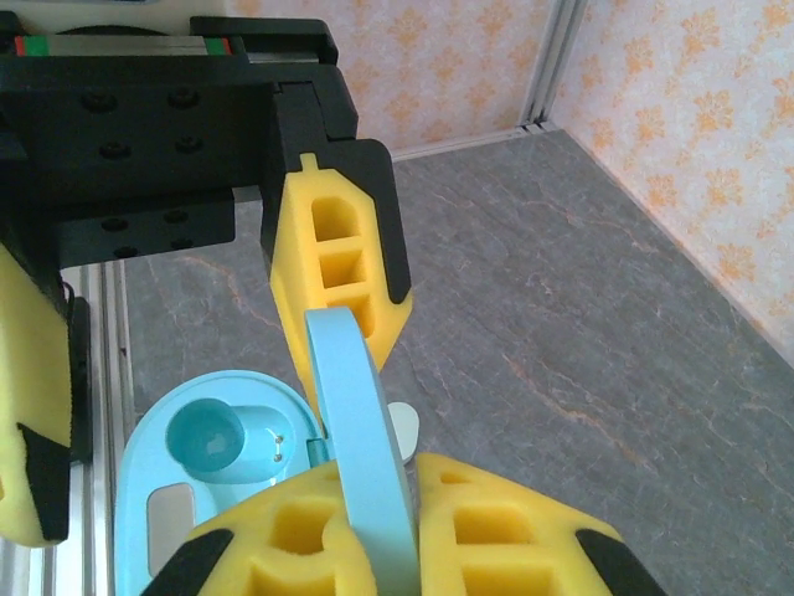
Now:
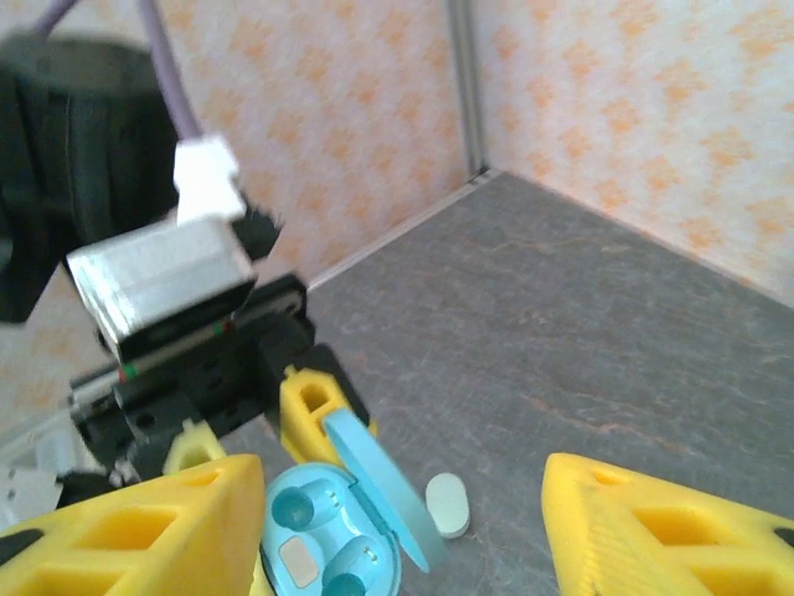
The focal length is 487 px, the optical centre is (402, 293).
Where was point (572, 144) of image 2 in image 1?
[646, 125]
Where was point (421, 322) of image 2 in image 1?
[427, 248]
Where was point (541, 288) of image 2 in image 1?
[558, 259]
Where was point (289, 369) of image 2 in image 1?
moved
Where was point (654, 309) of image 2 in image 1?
[660, 320]
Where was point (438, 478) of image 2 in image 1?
[396, 405]
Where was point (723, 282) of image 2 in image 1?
[737, 318]
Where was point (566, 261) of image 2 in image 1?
[592, 241]
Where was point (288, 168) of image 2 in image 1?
[346, 33]
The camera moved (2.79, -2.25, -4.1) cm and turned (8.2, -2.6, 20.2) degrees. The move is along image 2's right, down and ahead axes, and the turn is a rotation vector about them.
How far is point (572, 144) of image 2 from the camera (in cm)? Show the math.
In image 1: (646, 125)
Lens distortion: small
Without the rotation = (646, 125) rotated by (-8.2, 2.6, -20.2) degrees = (601, 122)
Shift in x = 601 − 572 = 29 px
Pixels from centre = 601 − 402 = 199 px
Depth = (focal length × move right − pixels from centre × move ahead) / shift = (487 × 2.79 − 199 × (-4.1)) / 29 = (1358.73 − (-815.9)) / 29 = 2174.63 / 29 = 75.0 cm
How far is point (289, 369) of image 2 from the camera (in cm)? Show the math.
In image 1: it moved, so can't triangulate
Estimated depth ≈ 19.6 cm
